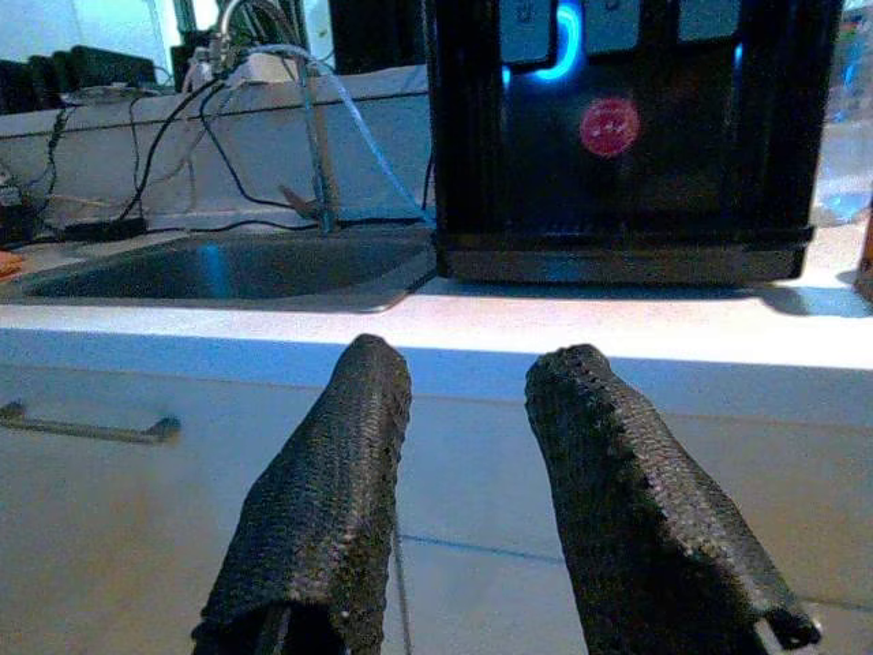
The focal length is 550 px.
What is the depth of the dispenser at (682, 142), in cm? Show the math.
True size ≈ 27.4 cm
Opposite edges: (434, 142), (819, 142)
Apparent size = 819 − 434 = 385 px
Distance = focal length × true size / apparent size = 550 × 27.4 / 385 = 39.1 cm
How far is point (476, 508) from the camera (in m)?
0.367
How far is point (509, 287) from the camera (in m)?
0.442
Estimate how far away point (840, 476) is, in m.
0.291
